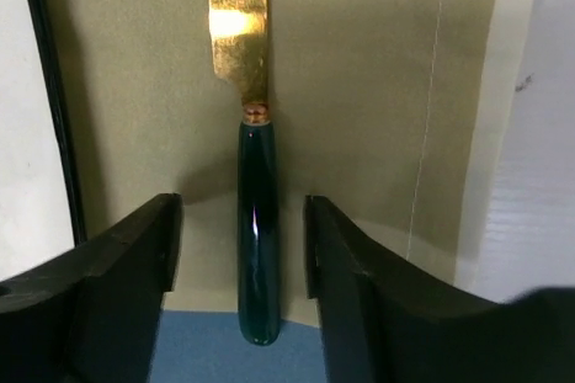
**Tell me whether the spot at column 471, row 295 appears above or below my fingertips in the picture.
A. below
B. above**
A. below

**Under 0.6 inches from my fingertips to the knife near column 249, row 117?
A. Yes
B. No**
B. No

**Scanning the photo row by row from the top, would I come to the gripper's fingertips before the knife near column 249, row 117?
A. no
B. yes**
A. no

